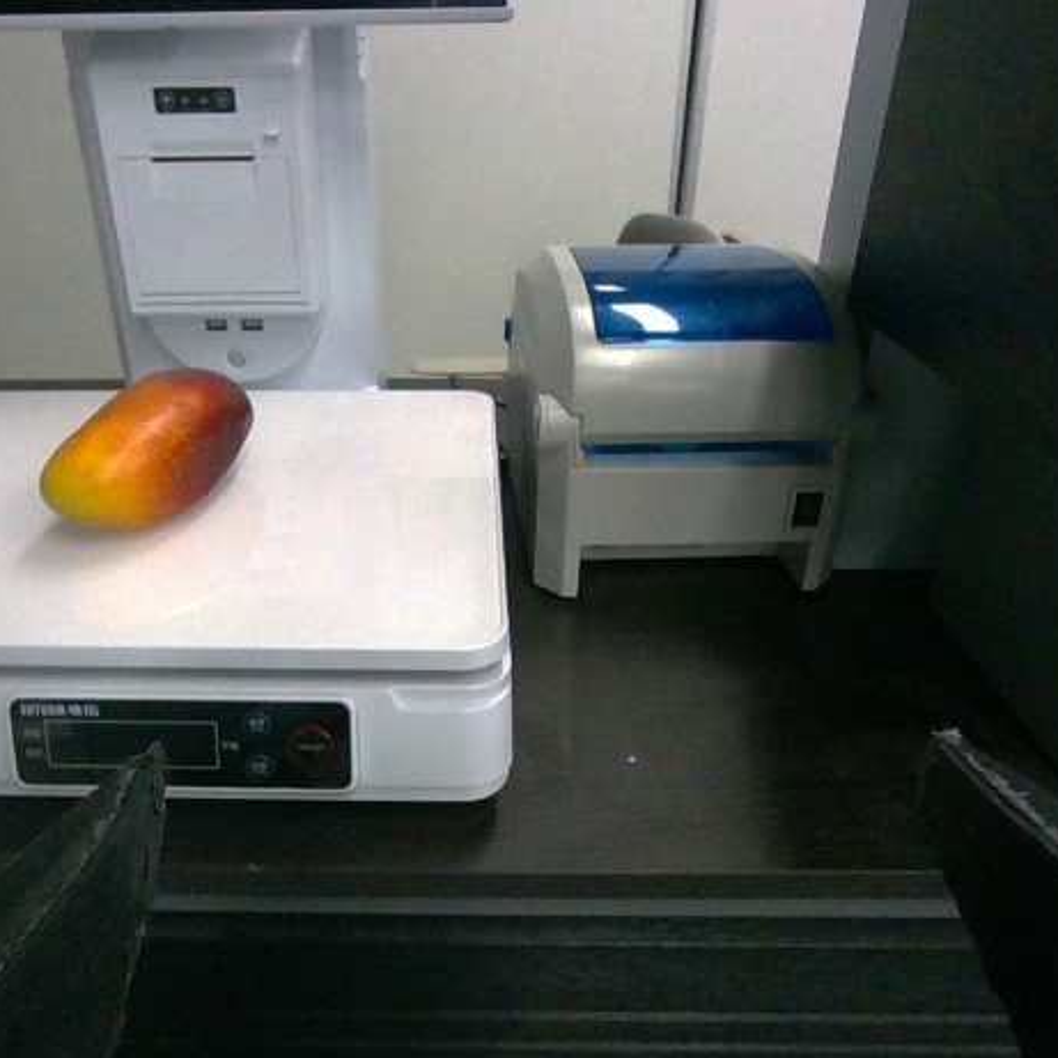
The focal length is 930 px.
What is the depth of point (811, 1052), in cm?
41.2
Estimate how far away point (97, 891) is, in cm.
8.2
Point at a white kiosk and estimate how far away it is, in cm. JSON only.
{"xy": [226, 193], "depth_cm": 57.2}
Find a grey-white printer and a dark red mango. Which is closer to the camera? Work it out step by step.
Grey-white printer: pixel (682, 414), depth ≈ 49.0 cm
Dark red mango: pixel (148, 448), depth ≈ 40.6 cm
Comparison: 40.6 < 49.0
Closer to the camera: dark red mango
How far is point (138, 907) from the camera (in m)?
0.09
